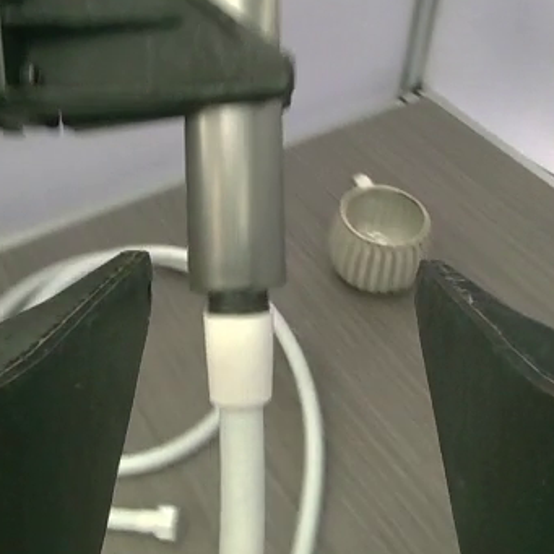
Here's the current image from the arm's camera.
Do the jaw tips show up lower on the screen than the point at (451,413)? no
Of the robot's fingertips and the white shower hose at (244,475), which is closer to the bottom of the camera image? the white shower hose at (244,475)
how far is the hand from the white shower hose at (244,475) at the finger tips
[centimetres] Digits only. 8.3
